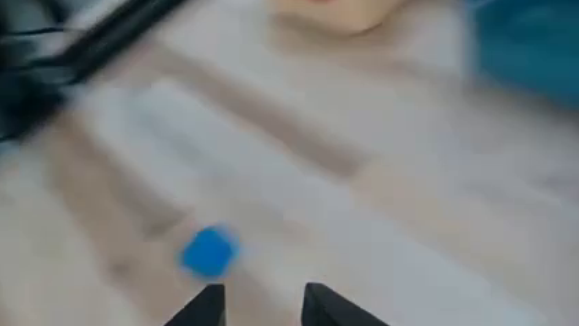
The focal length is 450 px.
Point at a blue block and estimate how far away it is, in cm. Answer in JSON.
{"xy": [209, 253], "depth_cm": 33.0}
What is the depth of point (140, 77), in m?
0.52
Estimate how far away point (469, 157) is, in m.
0.31
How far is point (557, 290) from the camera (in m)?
0.24
